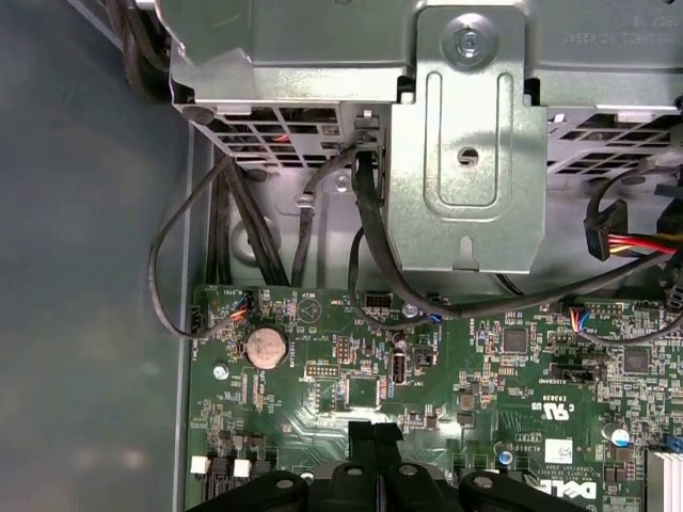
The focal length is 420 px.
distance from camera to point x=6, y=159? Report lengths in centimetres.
10.4 cm
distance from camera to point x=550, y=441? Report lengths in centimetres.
20.4 cm
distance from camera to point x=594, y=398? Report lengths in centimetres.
20.4 cm
